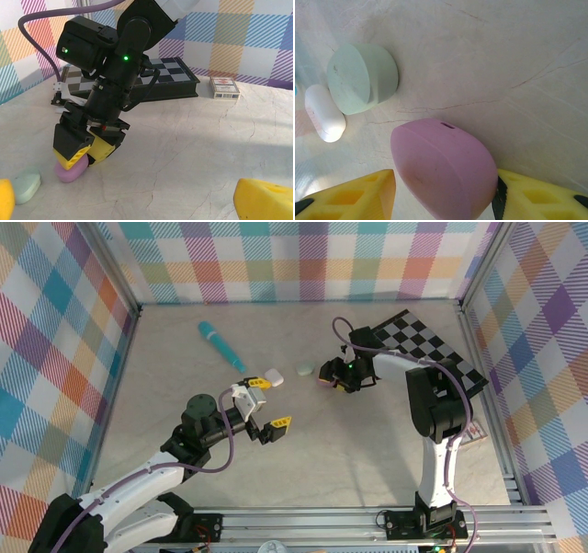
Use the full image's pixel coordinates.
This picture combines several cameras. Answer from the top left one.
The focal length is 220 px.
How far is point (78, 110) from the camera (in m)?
0.311
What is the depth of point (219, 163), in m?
0.373
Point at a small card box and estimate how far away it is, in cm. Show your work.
Location: (224, 88)
Endpoints: (212, 87), (237, 89)
Span in the image = √((237 - 212)² + (89 - 87)²) = 25 px
True span ≈ 6.0 cm
Distance from the camera = focal length · true span / span in the image = 220 · 6.0 / 25 = 52.8 cm
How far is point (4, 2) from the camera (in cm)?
57.2
